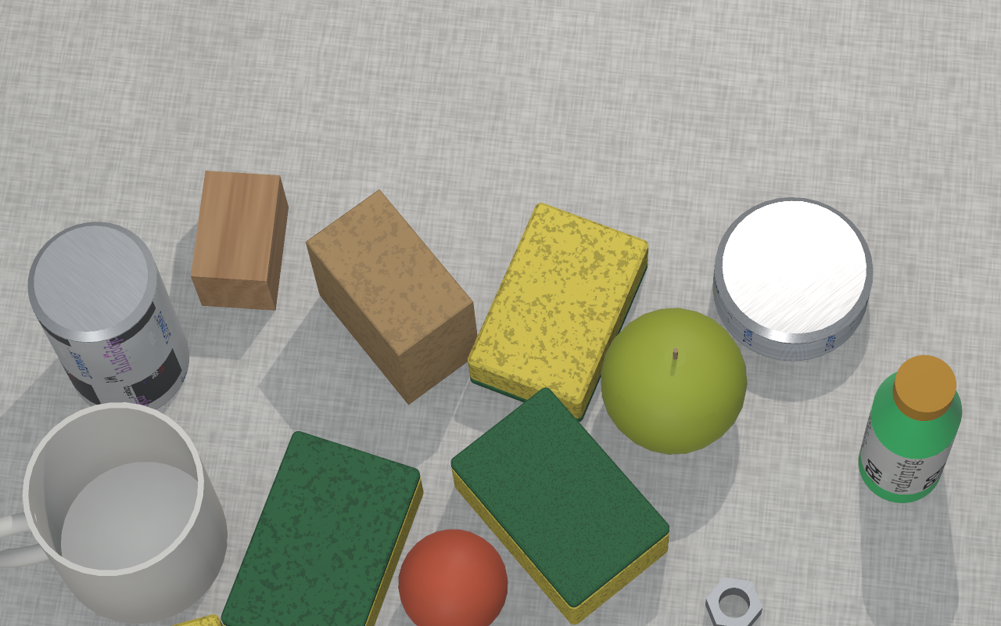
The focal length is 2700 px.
Input: What distance is the box located at column 393, row 296 from the camera at (feet)?
Output: 4.6 feet.
Input: What's the z-distance of the bottle located at column 910, row 430 from the camera (feet)?
Output: 4.4 feet.
Input: From the camera, how far is the nut located at column 738, row 590 (feet)?
Output: 4.6 feet.
Input: How far is the surface at column 424, row 357 from where the picture was taken (feet)?
Output: 4.7 feet.
Input: Find the distance between the sponge located at column 560, row 505 and the camera. Report lengths in feet.
Output: 4.6 feet.
Input: What distance is the surface at column 270, row 579 from the camera at (feet)?
Output: 4.6 feet.
